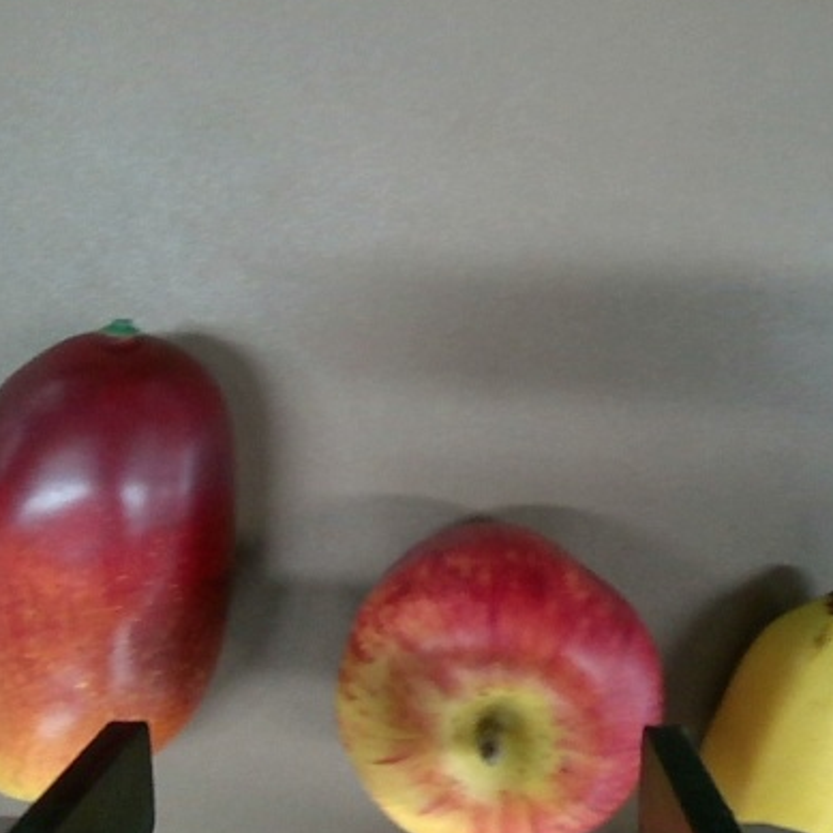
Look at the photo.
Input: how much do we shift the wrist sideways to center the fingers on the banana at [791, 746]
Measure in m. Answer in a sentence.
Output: In the left-right direction, the banana at [791, 746] is displaced from the claw by 0.096 metres right.
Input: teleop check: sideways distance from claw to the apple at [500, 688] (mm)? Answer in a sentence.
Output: The left/right gap between the gripper fingers and the apple at [500, 688] measures 21 millimetres right.
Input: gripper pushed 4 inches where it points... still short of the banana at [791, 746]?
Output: no
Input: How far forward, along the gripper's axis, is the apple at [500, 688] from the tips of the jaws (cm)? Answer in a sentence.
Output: The approach-axis offset between the TCP and the apple at [500, 688] is 1.1 centimetres.
